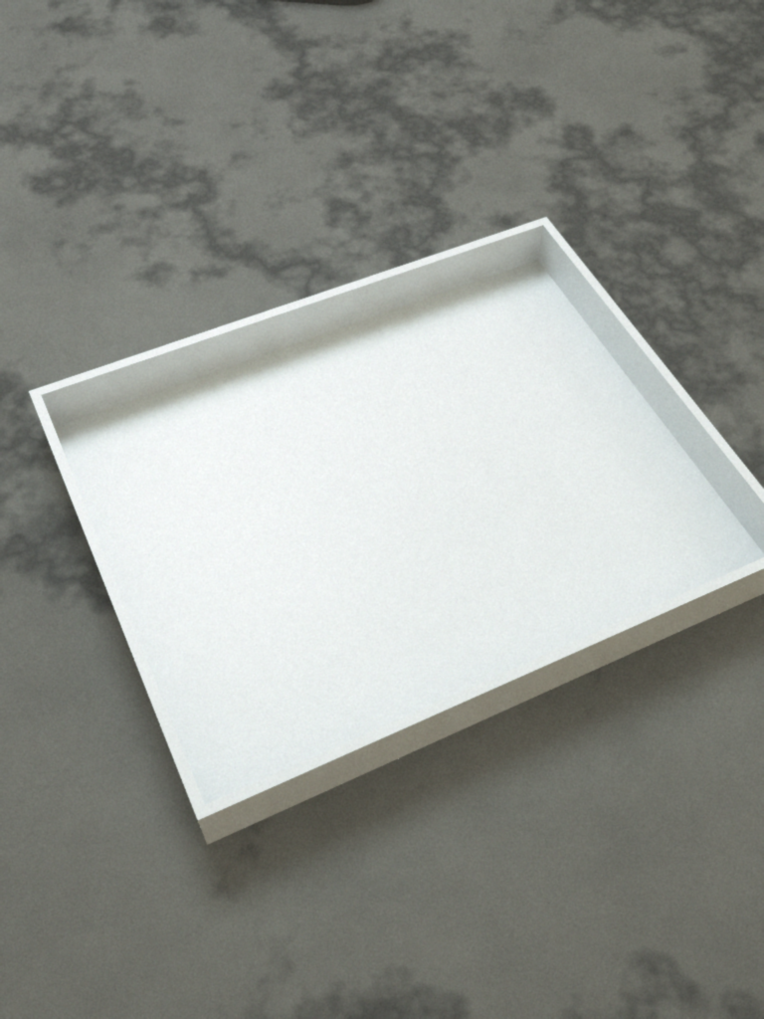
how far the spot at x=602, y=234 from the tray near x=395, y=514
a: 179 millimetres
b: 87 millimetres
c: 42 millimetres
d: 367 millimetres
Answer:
a
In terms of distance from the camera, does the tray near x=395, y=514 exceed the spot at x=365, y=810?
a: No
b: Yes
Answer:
b
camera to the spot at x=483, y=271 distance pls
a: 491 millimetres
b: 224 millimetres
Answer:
a
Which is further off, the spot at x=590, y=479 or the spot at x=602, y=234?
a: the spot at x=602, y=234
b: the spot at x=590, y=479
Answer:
a
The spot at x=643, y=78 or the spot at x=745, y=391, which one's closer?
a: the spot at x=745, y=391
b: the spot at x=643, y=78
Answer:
a
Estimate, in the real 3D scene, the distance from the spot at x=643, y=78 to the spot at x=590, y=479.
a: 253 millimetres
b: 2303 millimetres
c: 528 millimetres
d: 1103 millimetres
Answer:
a
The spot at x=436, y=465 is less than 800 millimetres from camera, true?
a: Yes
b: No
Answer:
a
